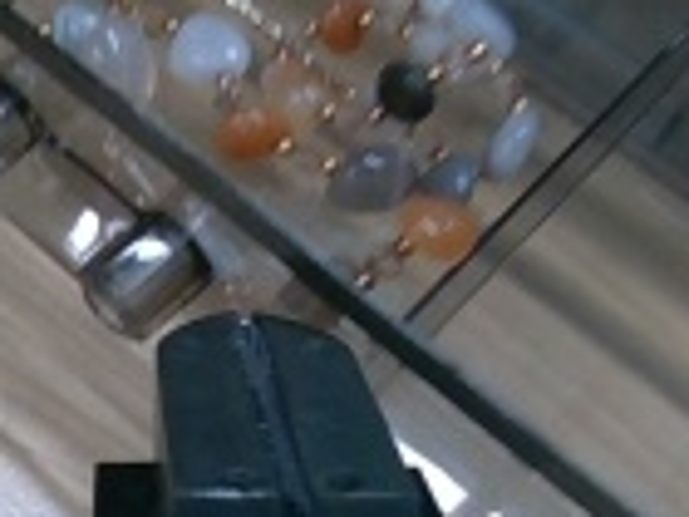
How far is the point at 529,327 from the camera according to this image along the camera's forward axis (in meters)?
0.163

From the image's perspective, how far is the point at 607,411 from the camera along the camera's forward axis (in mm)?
158

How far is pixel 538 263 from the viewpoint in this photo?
0.170 m

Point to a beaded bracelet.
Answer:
(317, 76)

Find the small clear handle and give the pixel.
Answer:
(66,199)

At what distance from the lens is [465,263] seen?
0.534 ft

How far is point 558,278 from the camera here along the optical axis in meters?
0.169

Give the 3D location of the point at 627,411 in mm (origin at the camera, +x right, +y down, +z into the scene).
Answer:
(39, 22, 159)

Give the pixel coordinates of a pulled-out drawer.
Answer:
(489, 238)

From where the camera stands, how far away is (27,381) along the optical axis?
0.460 ft

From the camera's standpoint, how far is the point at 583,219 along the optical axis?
177 mm

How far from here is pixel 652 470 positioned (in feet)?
0.506

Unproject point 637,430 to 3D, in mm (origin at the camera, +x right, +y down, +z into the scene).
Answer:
(40, 24, 158)
